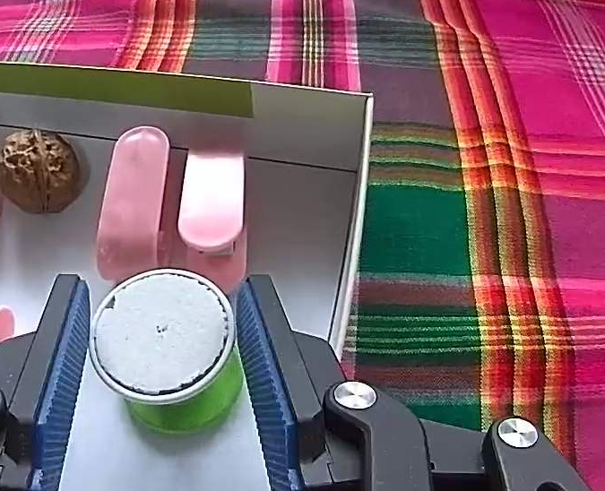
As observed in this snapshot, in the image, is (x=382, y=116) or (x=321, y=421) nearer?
(x=321, y=421)

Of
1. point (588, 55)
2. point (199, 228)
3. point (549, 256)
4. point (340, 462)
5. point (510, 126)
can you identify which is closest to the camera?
point (340, 462)

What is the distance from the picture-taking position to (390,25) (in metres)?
0.24

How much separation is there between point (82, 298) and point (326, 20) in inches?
7.09

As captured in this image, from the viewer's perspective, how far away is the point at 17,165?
16.0 centimetres

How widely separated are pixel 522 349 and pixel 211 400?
90 millimetres

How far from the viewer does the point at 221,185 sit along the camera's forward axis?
15.4cm

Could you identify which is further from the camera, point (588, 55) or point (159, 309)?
point (588, 55)

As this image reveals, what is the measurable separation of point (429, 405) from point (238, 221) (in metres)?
0.07

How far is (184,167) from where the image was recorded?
0.17 m

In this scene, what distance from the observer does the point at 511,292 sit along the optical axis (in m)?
0.17

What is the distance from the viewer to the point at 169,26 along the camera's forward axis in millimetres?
239

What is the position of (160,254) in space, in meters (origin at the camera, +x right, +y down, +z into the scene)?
(-0.040, 0.003, 0.154)

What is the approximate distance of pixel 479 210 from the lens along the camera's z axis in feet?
0.60

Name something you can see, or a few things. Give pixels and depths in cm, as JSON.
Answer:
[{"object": "white lid", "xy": [168, 356], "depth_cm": 11.8}]

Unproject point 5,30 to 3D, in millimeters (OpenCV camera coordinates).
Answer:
(-149, -109, 237)

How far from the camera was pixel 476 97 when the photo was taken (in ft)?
0.70

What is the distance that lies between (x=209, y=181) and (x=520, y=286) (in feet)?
0.34
